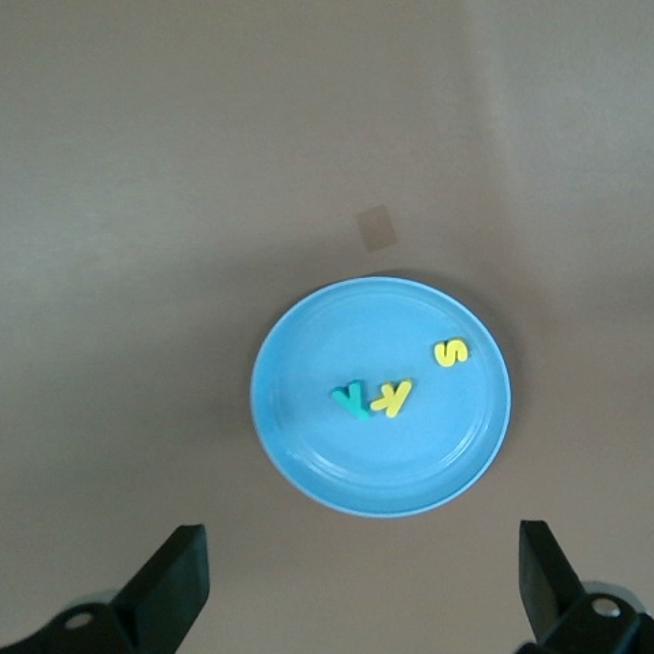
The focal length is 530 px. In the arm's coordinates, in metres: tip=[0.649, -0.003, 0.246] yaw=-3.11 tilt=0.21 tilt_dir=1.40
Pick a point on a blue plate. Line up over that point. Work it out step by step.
Blue plate: at (382, 470)
Where the gripper would land: (398, 320)
Gap right in the image ≈ -0.016 m
Gap up in the image ≈ -0.128 m
Image right, in the arm's axes = (cos(yaw), sin(yaw)) = (cos(-3.11), sin(-3.11)) = (-1.000, -0.032)
Image up, in the arm's axes = (-sin(yaw), cos(yaw)) = (0.032, -1.000)
Move = gap right · image right + gap up · image up = -0.016 · (-1.000, -0.032) + (-0.128) · (0.032, -1.000) = (0.012, 0.129) m
Goal = tip + move = (0.649, -0.003) + (0.012, 0.129) = (0.661, 0.126) m
Distance to move = √(0.012² + 0.129²) = 0.130 m
Lined up already (within 0.02 m)? 0.130 ≥ 0.02, so no
